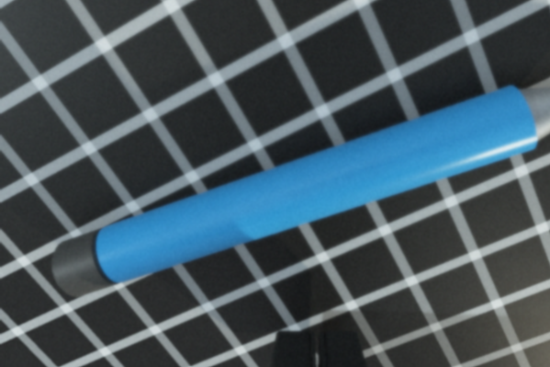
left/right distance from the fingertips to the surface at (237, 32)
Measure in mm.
14 mm to the left
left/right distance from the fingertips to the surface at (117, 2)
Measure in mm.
33 mm to the left
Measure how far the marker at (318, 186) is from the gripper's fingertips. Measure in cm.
about 4.3 cm
